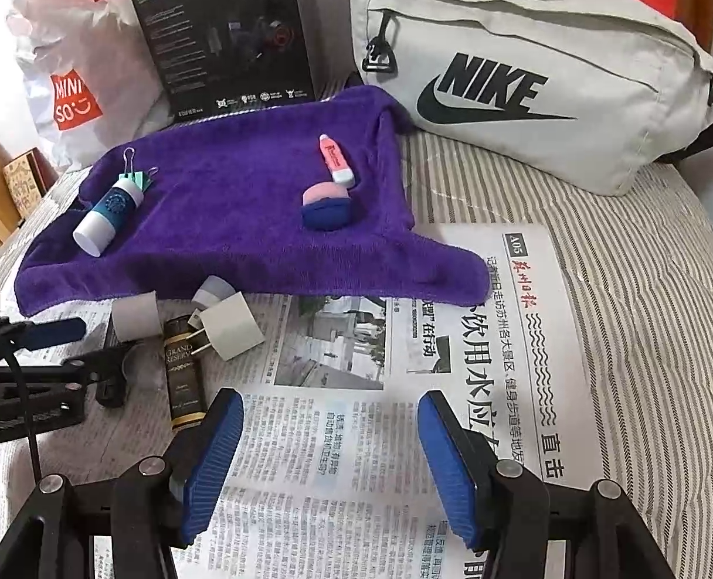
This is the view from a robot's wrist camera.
farther from camera (the point at (394,31) vs the point at (499,519)) ... point at (394,31)
the point at (166,334) distance from lens (mm) ... 205
measured distance the point at (259,521) to the point at (394,31) (mm) ... 381
measured depth of the point at (486,43) (mm) ... 238
foreground pick, the point at (471,125) vs the point at (259,521) ... point at (259,521)
range to the point at (435,403) (mm) ... 108
